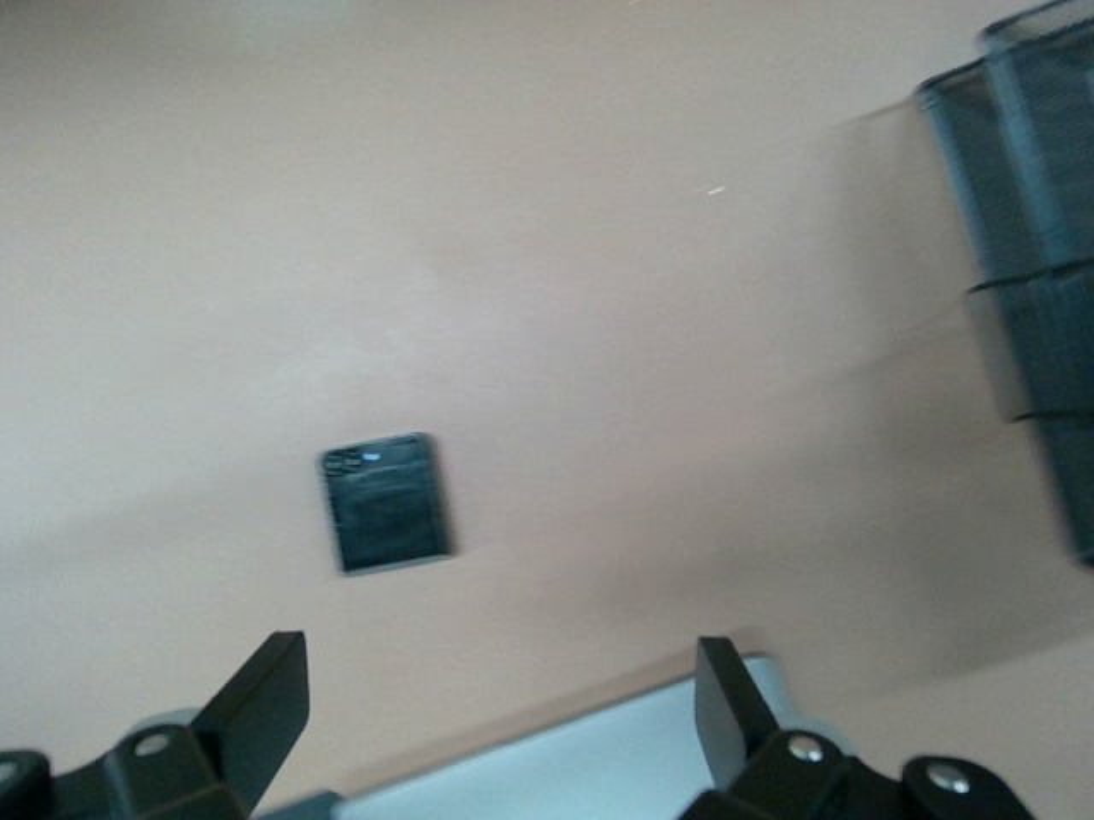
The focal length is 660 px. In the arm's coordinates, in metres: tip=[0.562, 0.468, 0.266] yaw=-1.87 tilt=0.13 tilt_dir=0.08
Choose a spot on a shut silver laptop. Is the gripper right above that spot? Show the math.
Shut silver laptop: pixel (599, 752)
Where the gripper would land: (551, 505)
Error right in the picture ≈ 0.030 m
Error up in the picture ≈ -0.164 m
Picture right, in the arm's axes = (cos(yaw), sin(yaw)) = (cos(-1.87), sin(-1.87)) = (-0.295, -0.956)
Picture up, in the arm's axes = (-sin(yaw), cos(yaw)) = (0.956, -0.295)
Move = error right · picture right + error up · picture up = 0.030 · (-0.295, -0.956) + (-0.164) · (0.956, -0.295) = (-0.166, 0.020) m
Goal = tip + move = (0.562, 0.468) + (-0.166, 0.020) = (0.396, 0.488) m
Distance to move = √((-0.166)² + 0.020²) = 0.167 m
Lined up (within 0.02 m)? 0.167 ≥ 0.02, so no
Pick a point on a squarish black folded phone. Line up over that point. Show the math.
Squarish black folded phone: pixel (387, 501)
Where the gripper would land: (551, 505)
Error right in the picture ≈ -0.109 m
Error up in the picture ≈ 0.004 m
Picture right, in the arm's axes = (cos(yaw), sin(yaw)) = (cos(-1.87), sin(-1.87)) = (-0.295, -0.956)
Picture up, in the arm's axes = (-sin(yaw), cos(yaw)) = (0.956, -0.295)
Move = error right · picture right + error up · picture up = -0.109 · (-0.295, -0.956) + 0.004 · (0.956, -0.295) = (0.036, 0.103) m
Goal = tip + move = (0.562, 0.468) + (0.036, 0.103) = (0.598, 0.571) m
Distance to move = √(0.036² + 0.103²) = 0.109 m
Lined up to begin with (within 0.02 m)? 0.109 ≥ 0.02, so no
